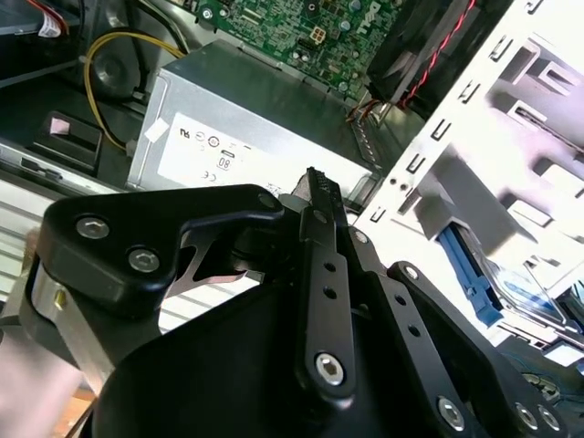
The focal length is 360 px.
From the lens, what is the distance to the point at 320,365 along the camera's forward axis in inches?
2.60

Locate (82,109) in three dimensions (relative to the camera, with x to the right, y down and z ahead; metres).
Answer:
(-0.180, -0.093, 0.309)

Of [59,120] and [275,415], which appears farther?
[59,120]

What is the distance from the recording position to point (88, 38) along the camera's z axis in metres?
0.31

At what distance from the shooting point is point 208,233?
10.0 cm

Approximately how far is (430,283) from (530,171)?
1.085 ft

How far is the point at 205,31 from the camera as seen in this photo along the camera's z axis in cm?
31.6

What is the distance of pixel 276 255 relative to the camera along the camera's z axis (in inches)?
4.55

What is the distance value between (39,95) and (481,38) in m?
0.32

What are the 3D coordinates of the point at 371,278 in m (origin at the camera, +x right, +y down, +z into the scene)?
(0.023, 0.018, 0.102)

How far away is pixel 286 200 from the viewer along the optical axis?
138 millimetres

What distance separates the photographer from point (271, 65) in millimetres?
329

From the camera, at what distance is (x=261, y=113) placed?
0.21 meters

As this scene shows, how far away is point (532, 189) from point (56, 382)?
1.839ft

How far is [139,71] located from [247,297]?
32.1 centimetres

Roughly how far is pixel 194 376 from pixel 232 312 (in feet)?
0.06

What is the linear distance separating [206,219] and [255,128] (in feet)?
0.39

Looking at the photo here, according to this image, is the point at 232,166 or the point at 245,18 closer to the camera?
the point at 232,166

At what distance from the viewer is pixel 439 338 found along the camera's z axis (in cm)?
10.3

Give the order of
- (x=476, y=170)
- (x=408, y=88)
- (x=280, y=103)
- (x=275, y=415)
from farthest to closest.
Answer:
(x=476, y=170), (x=280, y=103), (x=408, y=88), (x=275, y=415)

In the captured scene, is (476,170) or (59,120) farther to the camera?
(476,170)

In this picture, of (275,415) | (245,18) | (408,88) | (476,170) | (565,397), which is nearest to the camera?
(275,415)

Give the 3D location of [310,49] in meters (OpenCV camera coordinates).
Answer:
(0.017, -0.141, 0.305)
